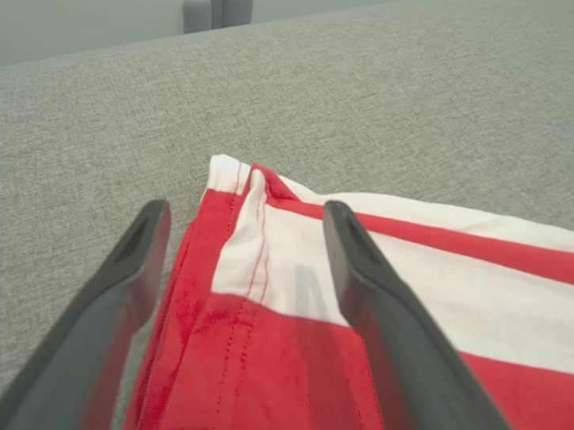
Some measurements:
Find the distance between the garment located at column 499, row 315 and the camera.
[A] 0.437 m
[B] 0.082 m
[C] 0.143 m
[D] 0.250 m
[C] 0.143 m
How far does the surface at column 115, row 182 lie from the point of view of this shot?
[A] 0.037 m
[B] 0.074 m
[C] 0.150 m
[C] 0.150 m
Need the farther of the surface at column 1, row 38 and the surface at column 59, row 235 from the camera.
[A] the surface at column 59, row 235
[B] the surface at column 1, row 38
[B] the surface at column 1, row 38
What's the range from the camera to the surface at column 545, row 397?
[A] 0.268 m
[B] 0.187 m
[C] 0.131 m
[C] 0.131 m
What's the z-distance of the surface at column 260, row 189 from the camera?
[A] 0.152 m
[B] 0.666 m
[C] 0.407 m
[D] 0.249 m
[A] 0.152 m
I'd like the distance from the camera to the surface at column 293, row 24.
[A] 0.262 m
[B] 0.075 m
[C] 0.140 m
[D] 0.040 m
[A] 0.262 m
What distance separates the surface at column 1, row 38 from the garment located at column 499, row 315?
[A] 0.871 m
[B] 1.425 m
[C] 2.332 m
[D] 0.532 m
[D] 0.532 m
